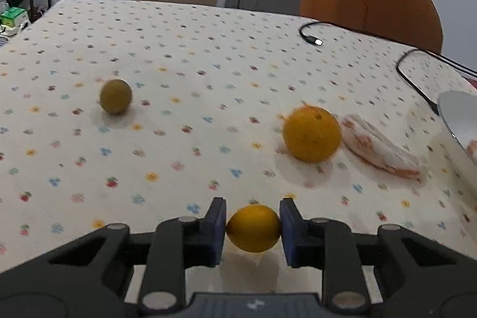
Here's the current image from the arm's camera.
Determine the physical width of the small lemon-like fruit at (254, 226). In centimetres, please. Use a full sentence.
The span of the small lemon-like fruit at (254, 226) from edge to edge is 2.1 centimetres.

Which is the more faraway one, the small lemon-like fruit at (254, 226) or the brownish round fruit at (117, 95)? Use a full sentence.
Of the small lemon-like fruit at (254, 226) and the brownish round fruit at (117, 95), the one sitting further away is the brownish round fruit.

